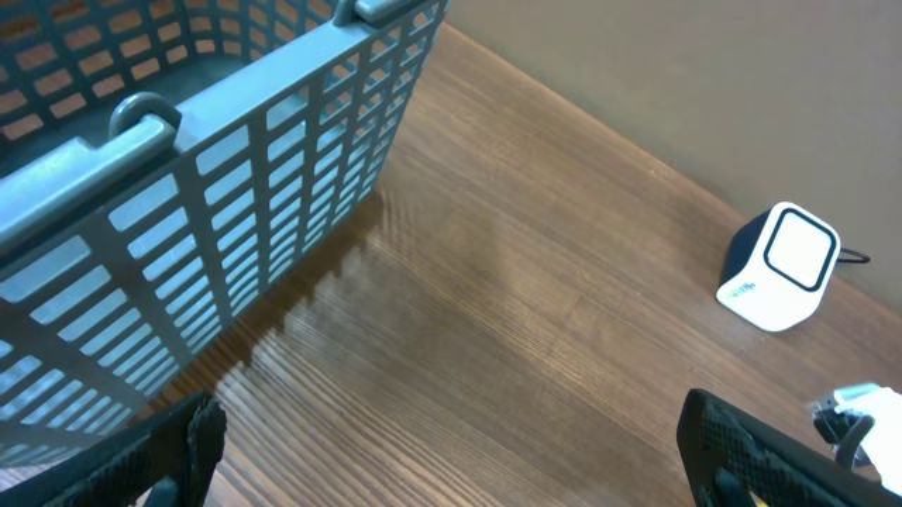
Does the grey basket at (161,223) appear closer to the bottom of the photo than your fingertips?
No
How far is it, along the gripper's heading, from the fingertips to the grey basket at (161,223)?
0.097 metres
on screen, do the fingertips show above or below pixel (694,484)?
Above
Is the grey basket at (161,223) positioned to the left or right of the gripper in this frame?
Left
